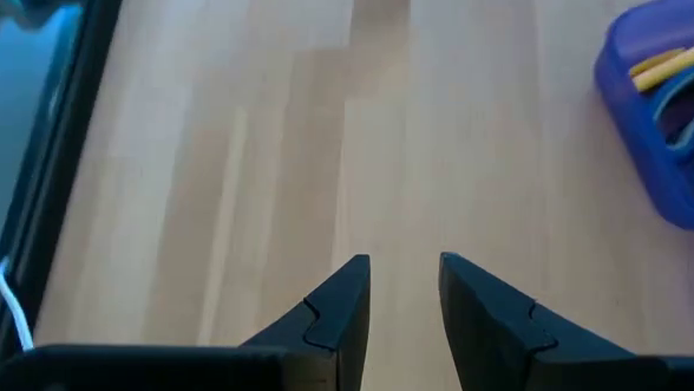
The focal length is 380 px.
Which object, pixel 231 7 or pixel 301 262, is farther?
pixel 231 7

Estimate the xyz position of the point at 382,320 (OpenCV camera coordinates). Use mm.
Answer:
(24, 83, 250)

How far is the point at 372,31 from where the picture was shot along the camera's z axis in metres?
0.318

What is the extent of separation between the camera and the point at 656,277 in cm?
22.0

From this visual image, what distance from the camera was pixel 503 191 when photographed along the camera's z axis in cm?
25.5

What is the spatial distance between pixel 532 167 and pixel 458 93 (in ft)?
0.250

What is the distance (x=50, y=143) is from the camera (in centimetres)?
34.6

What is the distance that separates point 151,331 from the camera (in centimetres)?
28.6

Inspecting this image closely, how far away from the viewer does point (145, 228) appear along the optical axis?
12.37 inches

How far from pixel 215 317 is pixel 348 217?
121 mm

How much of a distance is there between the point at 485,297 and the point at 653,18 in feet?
0.956

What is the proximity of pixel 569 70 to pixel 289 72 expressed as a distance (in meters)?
0.215

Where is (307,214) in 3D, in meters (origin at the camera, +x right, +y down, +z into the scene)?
(-0.029, 0.014, 0.284)

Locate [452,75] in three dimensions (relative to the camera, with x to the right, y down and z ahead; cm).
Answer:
(8.0, -9.1, 28.9)

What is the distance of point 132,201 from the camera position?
0.325 m

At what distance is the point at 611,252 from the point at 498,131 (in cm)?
10.5

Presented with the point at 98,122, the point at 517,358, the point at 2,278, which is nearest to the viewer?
the point at 517,358

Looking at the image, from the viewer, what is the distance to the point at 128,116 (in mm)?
354

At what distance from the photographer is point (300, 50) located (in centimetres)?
33.0

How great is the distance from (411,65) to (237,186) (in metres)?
0.166

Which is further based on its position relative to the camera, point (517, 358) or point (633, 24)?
point (633, 24)

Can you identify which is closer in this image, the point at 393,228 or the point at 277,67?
the point at 393,228

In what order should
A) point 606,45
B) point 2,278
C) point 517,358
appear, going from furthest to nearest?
1. point 2,278
2. point 606,45
3. point 517,358
